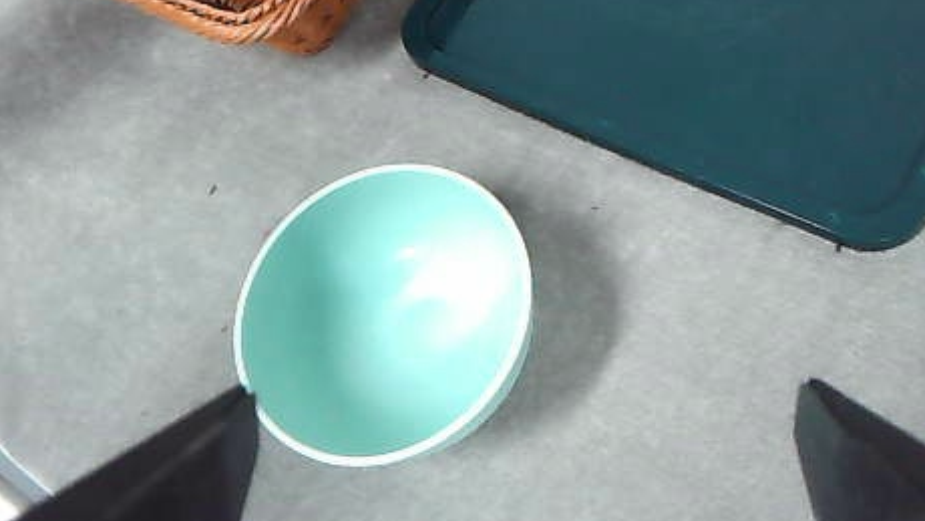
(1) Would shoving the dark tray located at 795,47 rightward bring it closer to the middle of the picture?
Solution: No.
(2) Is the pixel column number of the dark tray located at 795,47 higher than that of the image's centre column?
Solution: Yes.
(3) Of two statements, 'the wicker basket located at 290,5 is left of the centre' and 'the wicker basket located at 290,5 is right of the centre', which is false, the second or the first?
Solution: The second.
